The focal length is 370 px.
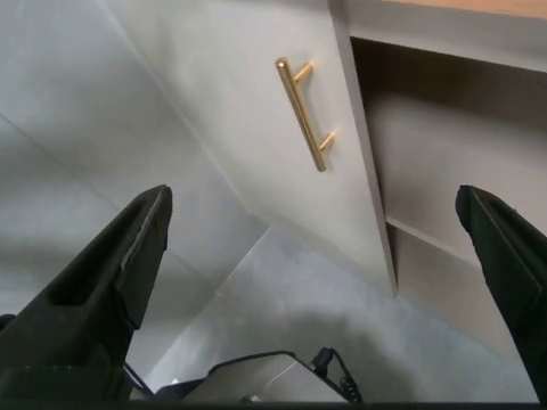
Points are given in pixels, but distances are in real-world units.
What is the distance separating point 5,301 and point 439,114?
2.632 feet

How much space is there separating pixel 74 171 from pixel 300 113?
1.507 ft

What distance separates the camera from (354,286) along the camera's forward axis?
908 millimetres

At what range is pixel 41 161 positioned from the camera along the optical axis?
0.592 m

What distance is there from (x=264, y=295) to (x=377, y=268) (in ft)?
1.343

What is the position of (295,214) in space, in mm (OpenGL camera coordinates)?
(43, -19, -722)

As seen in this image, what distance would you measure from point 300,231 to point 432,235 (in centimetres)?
35.3

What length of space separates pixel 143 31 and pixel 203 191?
0.401 m

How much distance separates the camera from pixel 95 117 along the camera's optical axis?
61.5 cm

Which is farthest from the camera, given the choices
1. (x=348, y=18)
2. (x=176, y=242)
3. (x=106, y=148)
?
(x=176, y=242)

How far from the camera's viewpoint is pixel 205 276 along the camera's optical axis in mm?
987

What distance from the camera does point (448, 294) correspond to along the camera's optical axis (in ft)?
2.334

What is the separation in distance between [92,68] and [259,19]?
0.385 meters

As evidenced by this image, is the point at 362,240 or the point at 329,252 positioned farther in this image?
the point at 329,252

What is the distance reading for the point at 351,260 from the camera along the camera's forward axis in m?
0.729

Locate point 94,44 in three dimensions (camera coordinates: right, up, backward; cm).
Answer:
(-26.7, 23.8, -56.3)

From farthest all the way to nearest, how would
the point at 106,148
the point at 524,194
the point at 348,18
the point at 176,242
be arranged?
the point at 176,242 → the point at 106,148 → the point at 524,194 → the point at 348,18

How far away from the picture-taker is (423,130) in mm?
596

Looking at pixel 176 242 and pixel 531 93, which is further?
pixel 176 242

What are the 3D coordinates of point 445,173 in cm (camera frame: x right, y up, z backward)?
(25.7, 4.7, -54.8)

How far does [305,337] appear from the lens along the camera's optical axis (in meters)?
0.896

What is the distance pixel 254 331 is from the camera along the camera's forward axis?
955 millimetres
